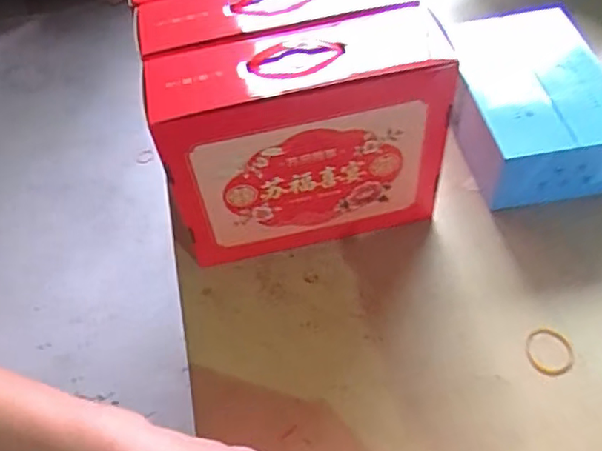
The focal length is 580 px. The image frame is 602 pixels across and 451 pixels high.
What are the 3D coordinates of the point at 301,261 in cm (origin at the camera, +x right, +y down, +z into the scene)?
(0.0, 5.1, 81.8)

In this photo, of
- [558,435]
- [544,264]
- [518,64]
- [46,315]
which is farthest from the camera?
[46,315]

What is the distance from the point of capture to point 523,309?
2.466ft

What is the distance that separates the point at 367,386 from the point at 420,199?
25.9cm

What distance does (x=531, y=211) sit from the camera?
33.39 inches

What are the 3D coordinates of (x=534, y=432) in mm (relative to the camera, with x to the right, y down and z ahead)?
(259, 230, 663)

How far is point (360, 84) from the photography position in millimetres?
614

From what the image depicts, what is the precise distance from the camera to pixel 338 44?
0.65 meters

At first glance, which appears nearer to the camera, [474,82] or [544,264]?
[544,264]

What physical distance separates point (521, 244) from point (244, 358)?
41.3cm

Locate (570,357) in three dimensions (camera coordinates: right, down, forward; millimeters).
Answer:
(318, 156, 703)

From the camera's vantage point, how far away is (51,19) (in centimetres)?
234.2

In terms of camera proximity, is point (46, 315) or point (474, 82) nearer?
point (474, 82)

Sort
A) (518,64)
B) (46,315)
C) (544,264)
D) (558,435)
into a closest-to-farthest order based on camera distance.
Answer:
(558,435)
(544,264)
(518,64)
(46,315)

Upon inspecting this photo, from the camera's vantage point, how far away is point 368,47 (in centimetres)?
67.1

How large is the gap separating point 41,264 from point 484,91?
4.490ft

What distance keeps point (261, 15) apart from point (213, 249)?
1.024 feet

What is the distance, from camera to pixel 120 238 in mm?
1717

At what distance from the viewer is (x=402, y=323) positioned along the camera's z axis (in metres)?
0.74

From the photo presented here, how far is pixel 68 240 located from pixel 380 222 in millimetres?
1239

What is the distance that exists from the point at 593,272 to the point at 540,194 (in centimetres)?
12.6

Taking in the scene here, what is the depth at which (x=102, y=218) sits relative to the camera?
1.80 metres

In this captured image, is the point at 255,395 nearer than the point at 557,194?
Yes
